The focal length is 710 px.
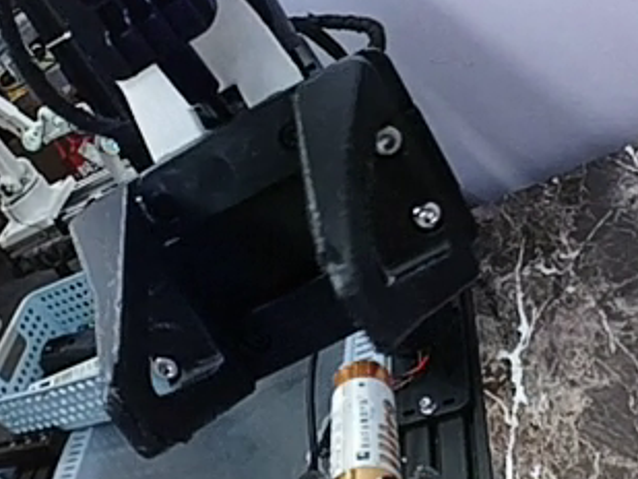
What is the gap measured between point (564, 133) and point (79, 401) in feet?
2.007

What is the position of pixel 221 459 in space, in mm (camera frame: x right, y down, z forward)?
(-93, 210, 651)

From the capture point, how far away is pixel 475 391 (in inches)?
22.18

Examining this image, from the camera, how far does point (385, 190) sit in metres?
0.188

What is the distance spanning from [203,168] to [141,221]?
0.024m

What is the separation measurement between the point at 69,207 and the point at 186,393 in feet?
4.094

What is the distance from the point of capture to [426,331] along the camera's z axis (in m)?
0.623

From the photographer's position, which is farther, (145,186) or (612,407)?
(612,407)

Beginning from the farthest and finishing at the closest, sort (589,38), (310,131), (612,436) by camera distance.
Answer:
(589,38) > (612,436) > (310,131)

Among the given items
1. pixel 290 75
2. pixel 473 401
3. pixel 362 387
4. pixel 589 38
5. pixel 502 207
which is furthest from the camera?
pixel 502 207

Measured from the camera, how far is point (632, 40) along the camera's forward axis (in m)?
0.658

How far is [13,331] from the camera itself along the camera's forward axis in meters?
0.896

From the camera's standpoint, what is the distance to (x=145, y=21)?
17.0 cm

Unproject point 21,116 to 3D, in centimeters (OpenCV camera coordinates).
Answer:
(-54.5, -21.0, 120.0)

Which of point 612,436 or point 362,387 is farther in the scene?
point 612,436

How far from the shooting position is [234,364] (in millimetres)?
170

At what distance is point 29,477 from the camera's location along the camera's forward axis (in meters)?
0.769

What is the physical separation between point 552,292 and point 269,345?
17.91 inches

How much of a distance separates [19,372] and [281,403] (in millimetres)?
410

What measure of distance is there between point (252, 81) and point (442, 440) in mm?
412

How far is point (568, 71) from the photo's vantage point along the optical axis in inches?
26.98

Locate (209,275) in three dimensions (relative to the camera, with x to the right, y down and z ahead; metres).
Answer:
(-0.030, 0.010, 0.192)

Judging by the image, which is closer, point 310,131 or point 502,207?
point 310,131
